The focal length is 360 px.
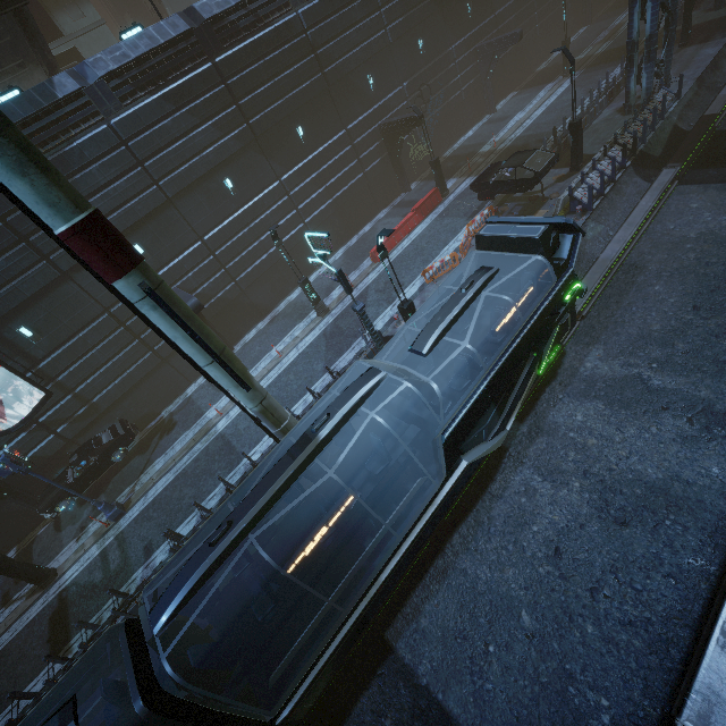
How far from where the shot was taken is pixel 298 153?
22.2 meters

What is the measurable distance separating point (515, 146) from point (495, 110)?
918 centimetres

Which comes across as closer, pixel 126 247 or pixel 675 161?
pixel 126 247

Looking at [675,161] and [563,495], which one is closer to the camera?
[563,495]

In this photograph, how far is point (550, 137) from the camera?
23.7 m

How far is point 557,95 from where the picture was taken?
91.6 ft

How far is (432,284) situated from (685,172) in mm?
13204

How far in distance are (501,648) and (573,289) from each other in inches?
386

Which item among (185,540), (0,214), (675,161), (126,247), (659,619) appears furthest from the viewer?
(675,161)

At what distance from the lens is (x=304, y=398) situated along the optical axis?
54.7 ft

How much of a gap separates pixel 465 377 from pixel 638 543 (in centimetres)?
599

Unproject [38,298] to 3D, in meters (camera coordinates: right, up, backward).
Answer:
(-14.73, 2.91, -16.45)

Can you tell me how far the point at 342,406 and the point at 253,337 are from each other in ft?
53.9

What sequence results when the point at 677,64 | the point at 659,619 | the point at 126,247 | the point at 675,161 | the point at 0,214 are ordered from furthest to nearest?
1. the point at 677,64
2. the point at 675,161
3. the point at 0,214
4. the point at 659,619
5. the point at 126,247

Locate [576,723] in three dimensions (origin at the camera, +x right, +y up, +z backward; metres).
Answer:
(4.51, -7.60, -7.66)

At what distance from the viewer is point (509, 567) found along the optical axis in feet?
32.7

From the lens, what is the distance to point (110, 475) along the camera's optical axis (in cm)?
1914

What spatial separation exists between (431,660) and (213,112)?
79.8ft

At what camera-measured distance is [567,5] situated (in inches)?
1357

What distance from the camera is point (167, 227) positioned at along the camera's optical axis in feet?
61.9

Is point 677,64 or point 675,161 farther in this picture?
point 677,64

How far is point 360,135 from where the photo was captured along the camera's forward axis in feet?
80.5

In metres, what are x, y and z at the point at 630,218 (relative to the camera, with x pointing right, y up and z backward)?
(11.83, 6.41, -16.08)
